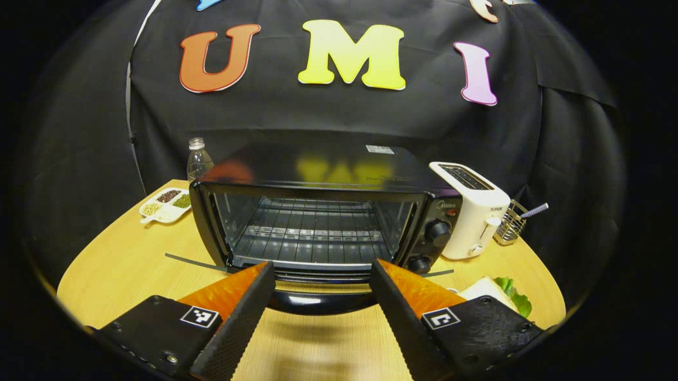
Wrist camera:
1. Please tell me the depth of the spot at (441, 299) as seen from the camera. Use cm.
~8.8 cm
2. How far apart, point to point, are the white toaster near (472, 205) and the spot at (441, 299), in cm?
~24.9 cm
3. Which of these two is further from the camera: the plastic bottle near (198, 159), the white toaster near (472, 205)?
the plastic bottle
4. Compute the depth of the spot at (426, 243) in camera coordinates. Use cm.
~24.1 cm
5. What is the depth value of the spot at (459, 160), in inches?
~26.2 in
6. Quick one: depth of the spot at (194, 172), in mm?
~325 mm
